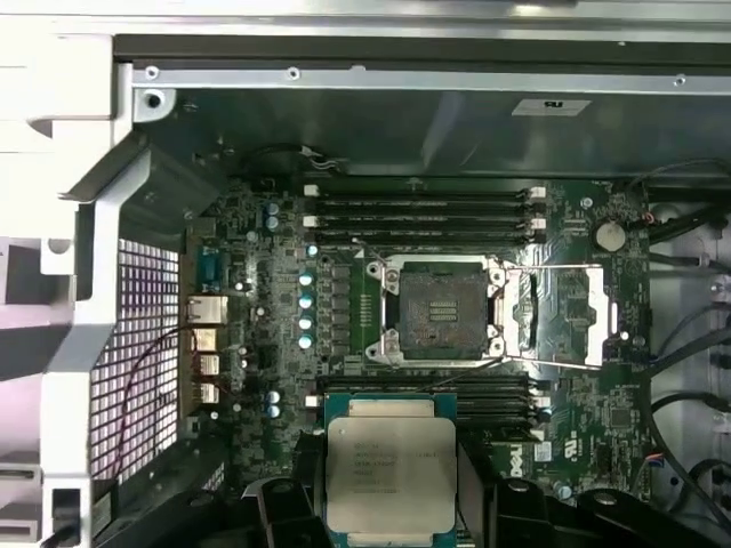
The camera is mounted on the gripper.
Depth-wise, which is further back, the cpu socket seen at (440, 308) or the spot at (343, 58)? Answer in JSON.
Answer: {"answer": "cpu socket seen at (440, 308)"}
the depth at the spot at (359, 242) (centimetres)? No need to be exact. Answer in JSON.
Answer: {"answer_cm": 31}
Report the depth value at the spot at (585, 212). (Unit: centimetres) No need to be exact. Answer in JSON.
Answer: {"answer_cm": 31}
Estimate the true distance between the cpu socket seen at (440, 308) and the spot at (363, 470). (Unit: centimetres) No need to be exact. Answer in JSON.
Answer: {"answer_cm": 17}
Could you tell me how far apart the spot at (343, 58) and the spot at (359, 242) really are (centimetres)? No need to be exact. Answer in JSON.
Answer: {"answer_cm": 16}
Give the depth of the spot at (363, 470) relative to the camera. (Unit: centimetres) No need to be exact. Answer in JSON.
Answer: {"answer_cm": 15}
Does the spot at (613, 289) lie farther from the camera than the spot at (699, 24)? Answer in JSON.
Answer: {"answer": true}
